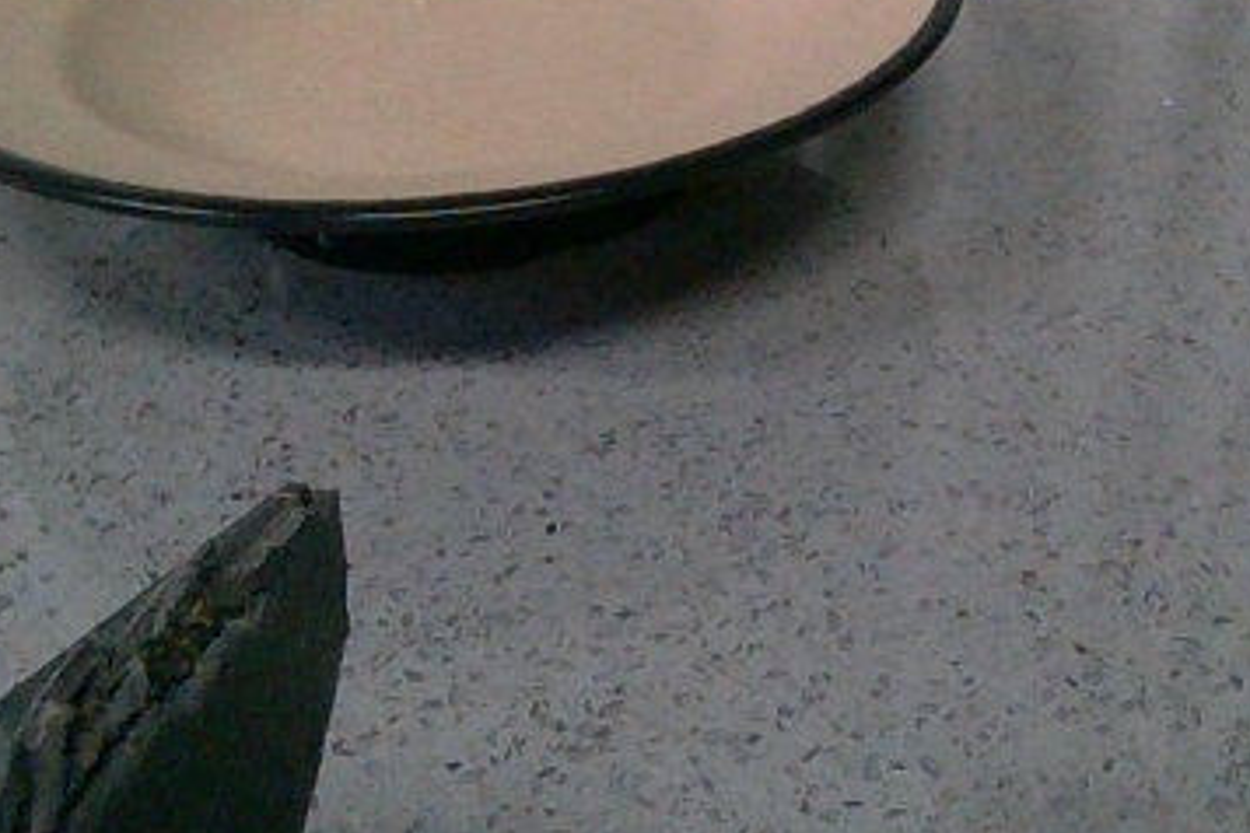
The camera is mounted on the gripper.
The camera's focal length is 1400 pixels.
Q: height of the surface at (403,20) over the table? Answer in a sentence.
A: It's 1.9 cm up.
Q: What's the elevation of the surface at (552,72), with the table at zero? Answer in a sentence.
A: It's 1.7 cm up.
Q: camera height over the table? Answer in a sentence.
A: It's 15.6 cm up.
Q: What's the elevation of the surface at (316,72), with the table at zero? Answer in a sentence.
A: It's 1.6 cm up.
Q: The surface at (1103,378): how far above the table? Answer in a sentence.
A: Its height is 0.0 cm.
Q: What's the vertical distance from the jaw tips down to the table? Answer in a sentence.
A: The tips are 8.6 cm up.
